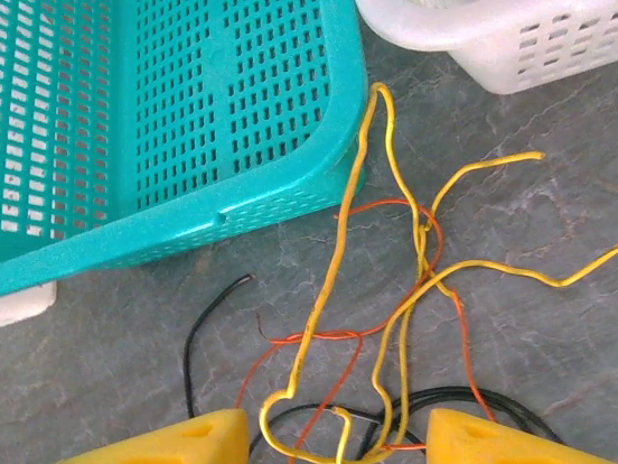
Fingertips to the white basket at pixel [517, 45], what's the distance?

0.155 m

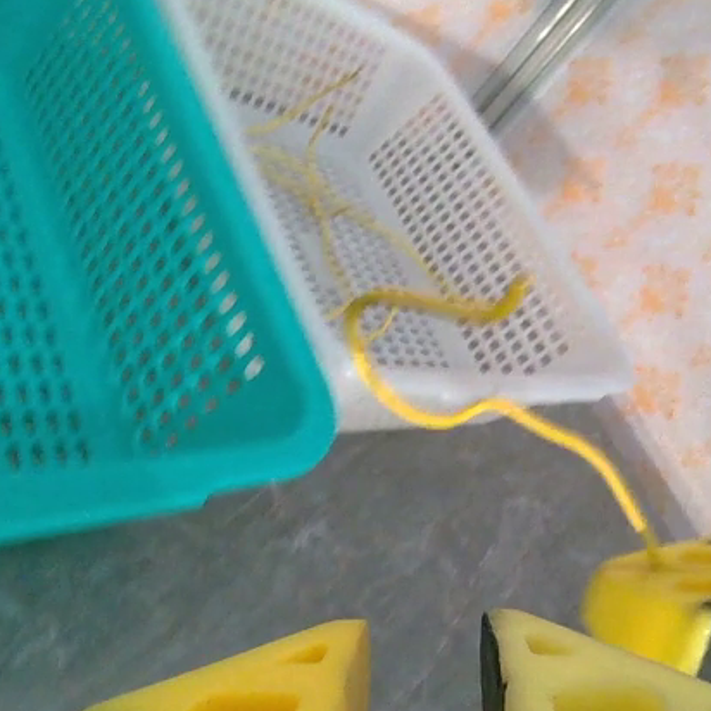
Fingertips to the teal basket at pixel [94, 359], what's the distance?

0.271 m

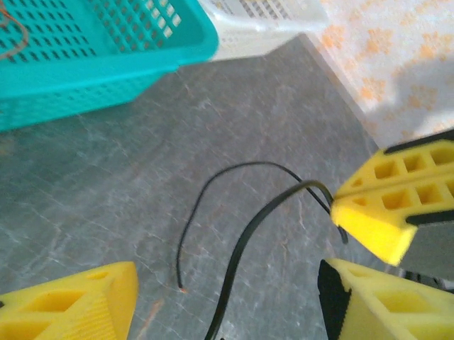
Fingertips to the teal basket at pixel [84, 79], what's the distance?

0.124 m

